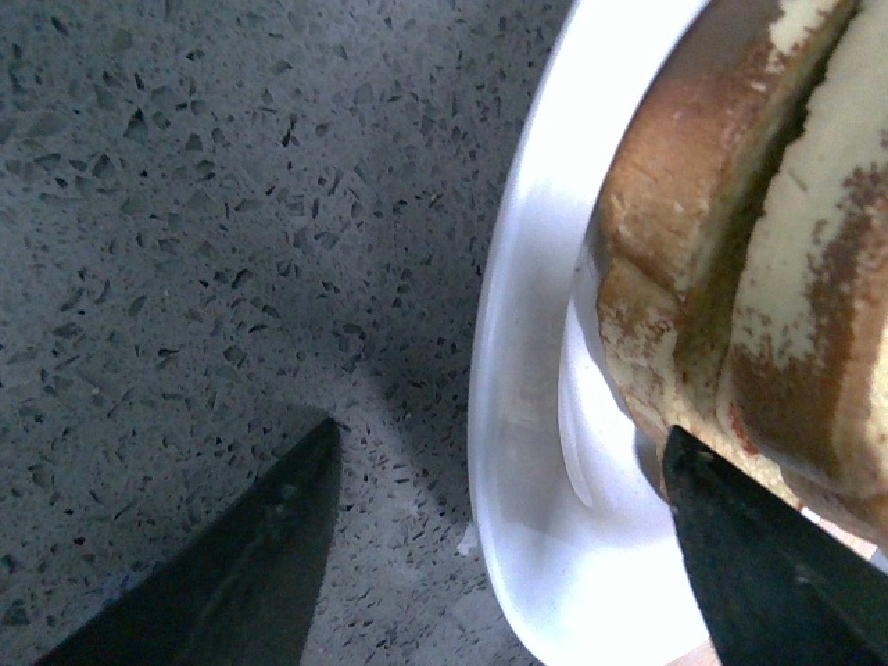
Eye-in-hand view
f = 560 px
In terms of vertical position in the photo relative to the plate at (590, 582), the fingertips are further up.
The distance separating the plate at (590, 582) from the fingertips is 4 cm.
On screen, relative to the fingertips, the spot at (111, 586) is lower.
